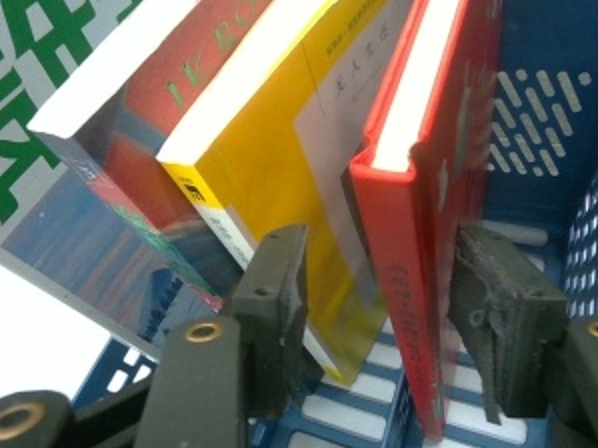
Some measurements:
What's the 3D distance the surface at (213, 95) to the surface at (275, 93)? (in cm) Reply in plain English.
The actual distance between the surface at (213, 95) and the surface at (275, 93) is close to 1.9 centimetres.
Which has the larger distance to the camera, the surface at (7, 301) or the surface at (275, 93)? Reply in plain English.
Comparing the surface at (7, 301) with the surface at (275, 93), the object at greater depth is the surface at (7, 301).
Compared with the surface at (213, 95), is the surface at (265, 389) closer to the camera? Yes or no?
yes
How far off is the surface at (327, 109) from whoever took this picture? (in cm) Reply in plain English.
The camera is separated from the surface at (327, 109) by 16.5 centimetres.
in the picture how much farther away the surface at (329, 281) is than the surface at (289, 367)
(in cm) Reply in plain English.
The additional distance from the camera to the surface at (329, 281), beyond the surface at (289, 367), is 13.2 centimetres.
